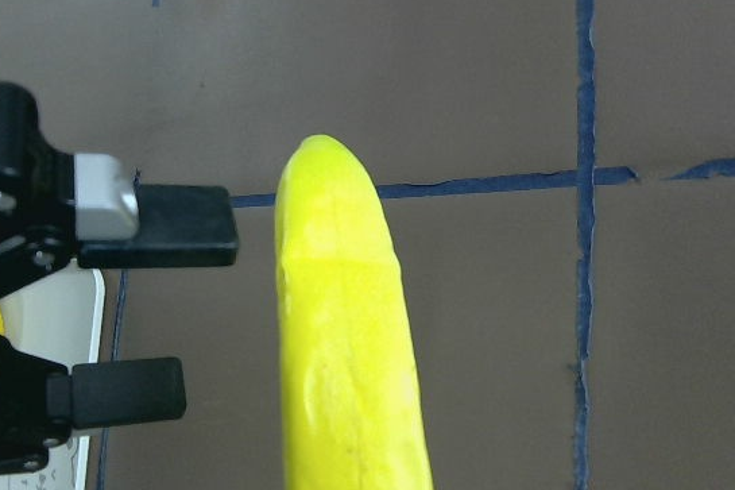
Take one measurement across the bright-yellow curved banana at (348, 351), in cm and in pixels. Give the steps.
Real size ≈ 2.7 cm
Opposite edges: (282, 357), (411, 347)
Size in pixels = √((411 - 282)² + (357 - 347)²) = 129 px
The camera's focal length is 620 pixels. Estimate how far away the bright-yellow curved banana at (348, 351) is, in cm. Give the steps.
Distance from the camera = focal length · real size / size in pixels = 620 · 2.7 / 129 = 13.0 cm
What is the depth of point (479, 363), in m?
0.38
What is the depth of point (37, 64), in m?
0.73
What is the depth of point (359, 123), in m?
0.46
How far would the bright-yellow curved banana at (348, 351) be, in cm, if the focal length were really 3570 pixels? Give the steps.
Distance from the camera = focal length · real size / size in pixels = 3570 · 2.7 / 129 = 74.7 cm
